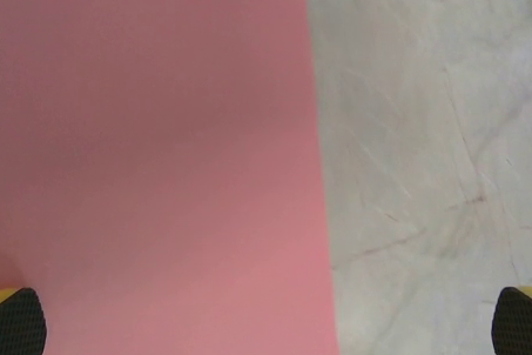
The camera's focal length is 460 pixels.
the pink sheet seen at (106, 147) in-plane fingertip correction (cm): left by 3.5; up by 2.5
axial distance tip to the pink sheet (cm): 2.3
